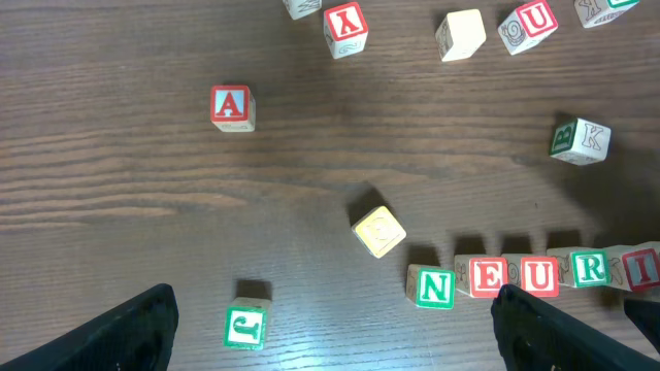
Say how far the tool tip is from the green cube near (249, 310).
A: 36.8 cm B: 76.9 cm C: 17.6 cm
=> C
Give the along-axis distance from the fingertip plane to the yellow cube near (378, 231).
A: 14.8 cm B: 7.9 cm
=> A
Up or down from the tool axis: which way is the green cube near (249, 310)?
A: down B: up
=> A
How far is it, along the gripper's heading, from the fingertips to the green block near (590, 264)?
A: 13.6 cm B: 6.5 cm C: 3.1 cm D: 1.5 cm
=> A
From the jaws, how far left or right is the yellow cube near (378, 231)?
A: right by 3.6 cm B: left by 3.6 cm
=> A
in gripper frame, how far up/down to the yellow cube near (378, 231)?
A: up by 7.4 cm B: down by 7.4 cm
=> B
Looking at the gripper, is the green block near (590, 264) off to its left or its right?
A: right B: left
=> A
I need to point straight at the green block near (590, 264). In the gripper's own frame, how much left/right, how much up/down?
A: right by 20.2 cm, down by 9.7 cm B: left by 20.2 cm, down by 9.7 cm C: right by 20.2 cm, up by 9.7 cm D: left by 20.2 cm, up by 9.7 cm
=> A
